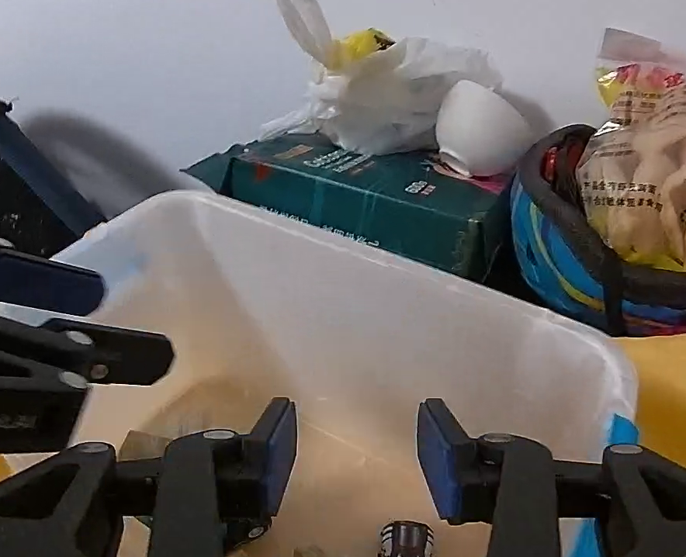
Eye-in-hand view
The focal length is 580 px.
[INFO] the surface at (205, 437) camera range: 94 millimeters
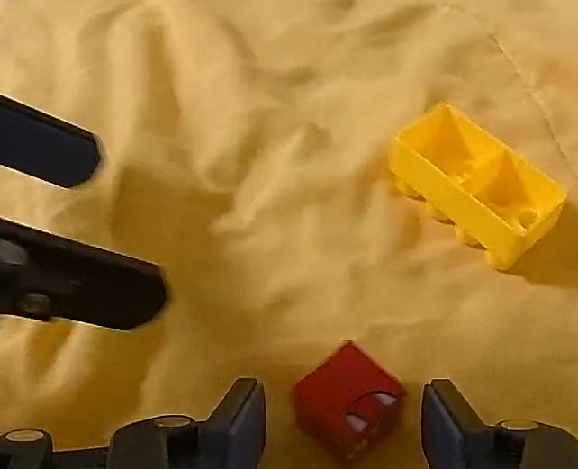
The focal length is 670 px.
[INFO] the surface at (173, 254) camera range: 194 millimeters
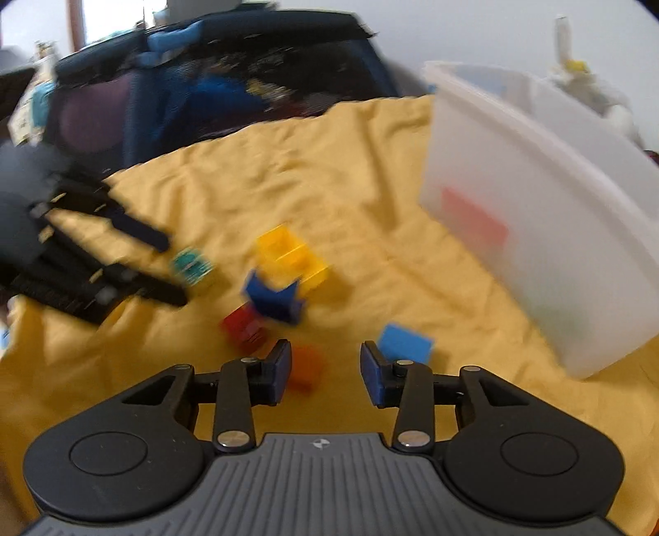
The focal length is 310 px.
[INFO] the surface at (538, 102) camera range: 224 millimeters
